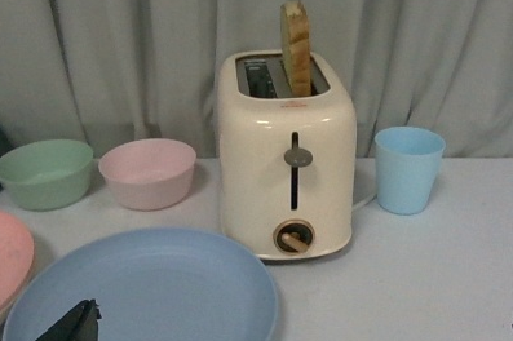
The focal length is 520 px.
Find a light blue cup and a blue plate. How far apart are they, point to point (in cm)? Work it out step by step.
Light blue cup: at (408, 150), depth ≈ 60.7 cm
Blue plate: at (188, 301), depth ≈ 47.1 cm
Offset across the image ≈ 28.7 cm
Depth offset = 60.7 - 47.1 = 13.6 cm
Distance = sqrt(offset across the image^2 + depth offset^2) = sqrt(28.7^2 + 13.6^2) = 31.8 cm
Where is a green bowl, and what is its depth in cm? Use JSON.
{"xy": [61, 163], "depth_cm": 67.9}
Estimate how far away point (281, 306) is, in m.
0.470
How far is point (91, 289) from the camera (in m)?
0.485
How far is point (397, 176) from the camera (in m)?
0.569
